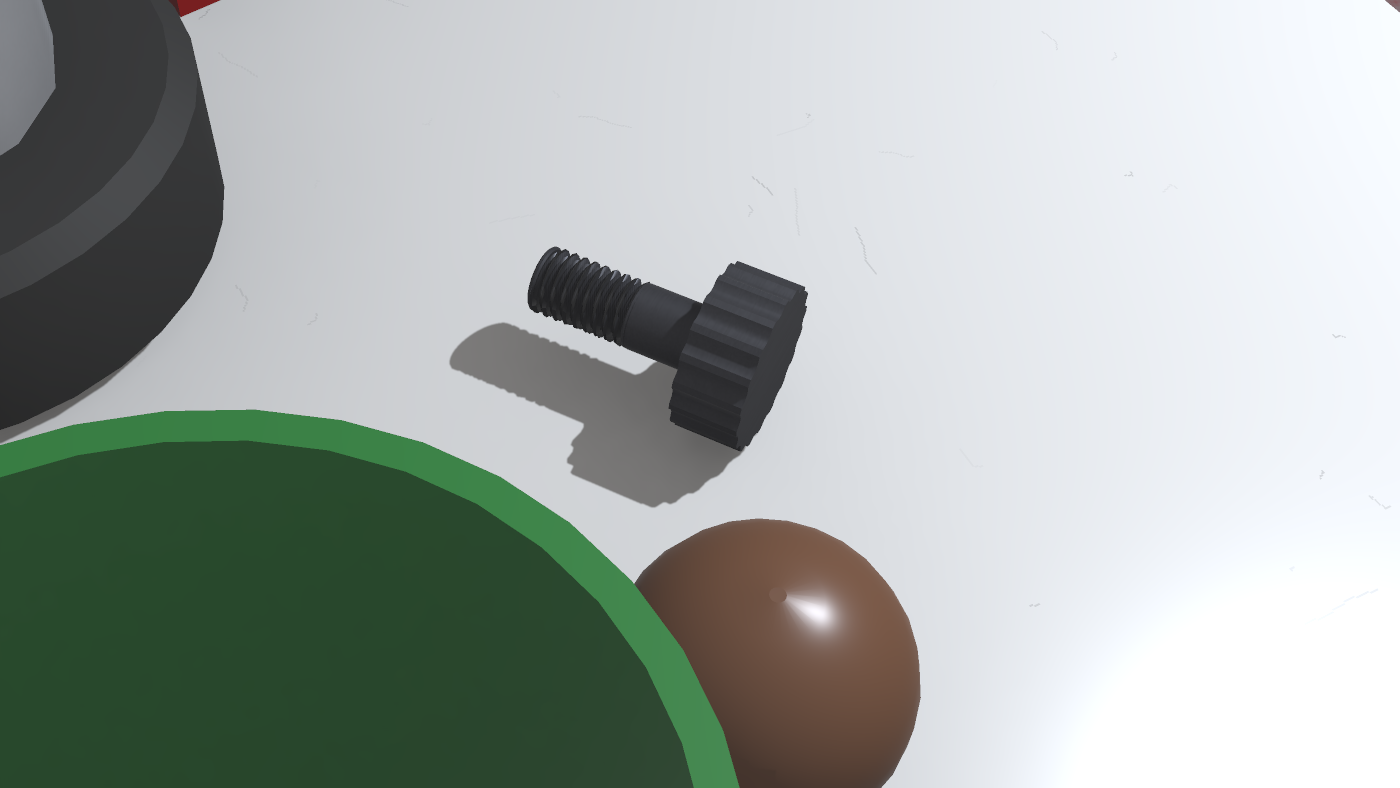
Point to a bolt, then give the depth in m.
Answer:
(689, 336), 0.245 m

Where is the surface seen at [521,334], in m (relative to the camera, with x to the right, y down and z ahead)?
(-0.031, -0.010, 0.275)

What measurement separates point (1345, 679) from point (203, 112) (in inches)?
8.20

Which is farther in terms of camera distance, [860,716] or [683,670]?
[860,716]

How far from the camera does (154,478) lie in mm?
122

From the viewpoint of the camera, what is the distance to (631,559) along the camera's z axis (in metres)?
0.248

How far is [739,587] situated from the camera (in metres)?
0.197

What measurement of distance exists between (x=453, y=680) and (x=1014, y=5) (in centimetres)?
25.2

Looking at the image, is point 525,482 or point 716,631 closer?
point 716,631

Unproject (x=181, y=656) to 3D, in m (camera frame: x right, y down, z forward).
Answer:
(-0.045, 0.023, 0.138)

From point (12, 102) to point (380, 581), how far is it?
15.1cm

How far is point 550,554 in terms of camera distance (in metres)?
0.115

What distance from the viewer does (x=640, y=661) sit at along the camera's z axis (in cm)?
11.1

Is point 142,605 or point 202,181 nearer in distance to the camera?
point 142,605

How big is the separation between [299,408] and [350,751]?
12.1 cm

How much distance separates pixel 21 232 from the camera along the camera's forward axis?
235mm

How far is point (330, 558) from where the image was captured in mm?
129

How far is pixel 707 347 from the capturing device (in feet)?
0.802
